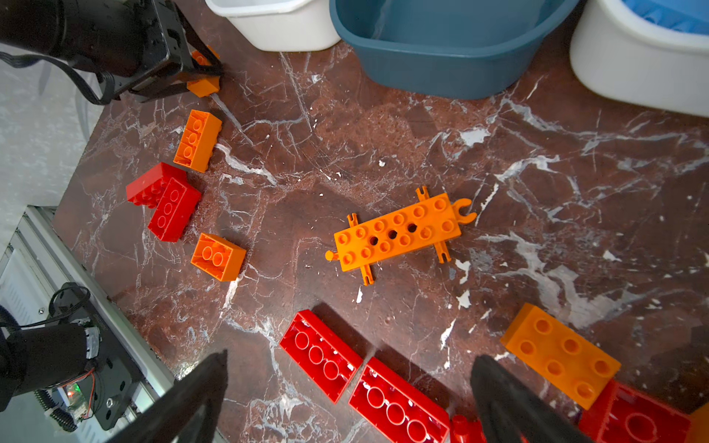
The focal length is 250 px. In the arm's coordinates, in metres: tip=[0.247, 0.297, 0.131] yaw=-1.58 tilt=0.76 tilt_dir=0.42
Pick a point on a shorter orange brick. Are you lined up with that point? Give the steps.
Shorter orange brick: pixel (203, 126)
Going straight down, the gripper lands at: (396, 318)
Gap right in the picture ≈ -0.213 m
Gap up in the picture ≈ 0.195 m
Picture right, in the arm's axes = (cos(yaw), sin(yaw)) = (cos(-1.58), sin(-1.58)) = (-0.009, -1.000)
Picture up, in the arm's axes = (-sin(yaw), cos(yaw)) = (1.000, -0.009)
Move = gap right · picture right + gap up · picture up = -0.213 · (-0.009, -1.000) + 0.195 · (1.000, -0.009) = (0.197, 0.211) m
Goal = tip + move = (0.247, 0.297) + (0.197, 0.211) = (0.444, 0.508) m
Length of the move = √(0.197² + 0.211²) = 0.289 m
Lined up (within 0.02 m)? 0.289 ≥ 0.02, so no
